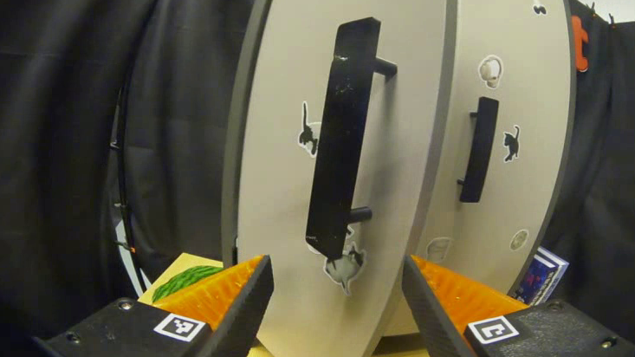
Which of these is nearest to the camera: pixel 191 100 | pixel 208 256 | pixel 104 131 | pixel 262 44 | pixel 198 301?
pixel 198 301

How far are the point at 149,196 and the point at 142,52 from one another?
1.519ft

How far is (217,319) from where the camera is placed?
0.298 ft

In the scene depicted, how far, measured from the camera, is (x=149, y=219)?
73.8 centimetres

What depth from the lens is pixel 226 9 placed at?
59.1 cm

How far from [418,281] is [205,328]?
0.099m

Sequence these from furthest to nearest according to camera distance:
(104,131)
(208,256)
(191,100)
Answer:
(208,256), (191,100), (104,131)

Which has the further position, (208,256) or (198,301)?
(208,256)

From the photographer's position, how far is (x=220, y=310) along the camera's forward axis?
3.84 inches

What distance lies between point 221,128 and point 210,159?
103 mm

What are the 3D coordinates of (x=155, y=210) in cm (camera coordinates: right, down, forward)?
(-49.2, 12.8, 73.8)

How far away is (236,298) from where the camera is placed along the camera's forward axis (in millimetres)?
109

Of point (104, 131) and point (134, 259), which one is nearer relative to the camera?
point (104, 131)

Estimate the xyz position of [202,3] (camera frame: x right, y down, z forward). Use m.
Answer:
(-0.345, -0.539, 0.582)

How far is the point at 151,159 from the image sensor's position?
68.6 centimetres

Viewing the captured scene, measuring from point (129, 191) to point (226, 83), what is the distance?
0.463m

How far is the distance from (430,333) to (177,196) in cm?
80.8

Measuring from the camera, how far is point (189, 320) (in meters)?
0.081

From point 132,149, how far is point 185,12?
0.463 metres

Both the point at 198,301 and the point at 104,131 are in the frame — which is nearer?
the point at 198,301

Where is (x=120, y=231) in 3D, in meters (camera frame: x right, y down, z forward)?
(-0.649, 0.226, 0.734)

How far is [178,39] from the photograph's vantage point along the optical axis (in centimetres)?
61.1

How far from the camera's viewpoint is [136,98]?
24.08 inches
